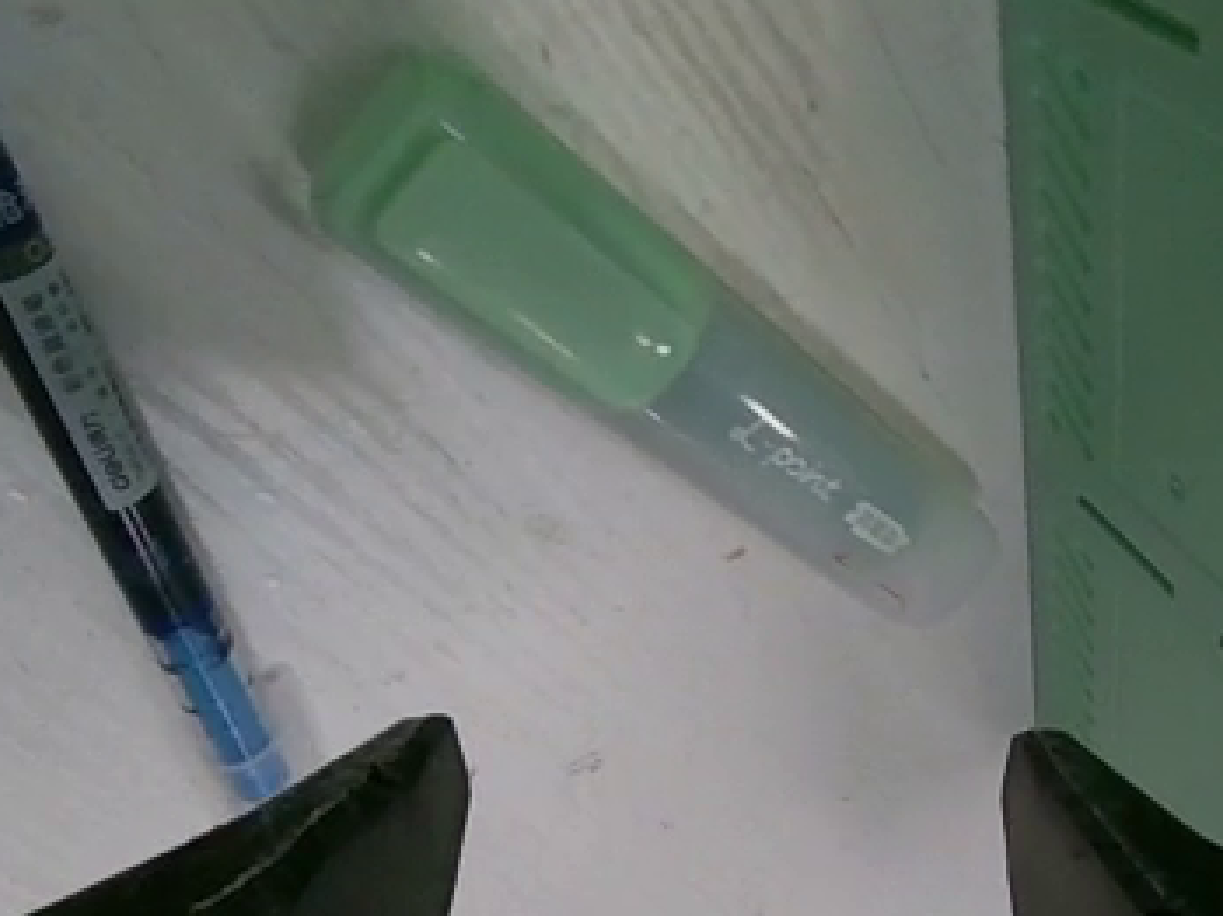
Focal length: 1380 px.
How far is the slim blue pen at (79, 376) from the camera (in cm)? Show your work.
Real span ≈ 1.0 cm
Opposite edges: (25, 403), (113, 361)
Span in pixels = √((113 - 25)² + (403 - 361)²) = 98 px
Distance = focal length · real span / span in pixels = 1380 · 1.0 / 98 = 14.1 cm
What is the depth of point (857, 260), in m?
0.19
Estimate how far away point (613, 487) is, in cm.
19.7
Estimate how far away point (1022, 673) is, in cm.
25.9
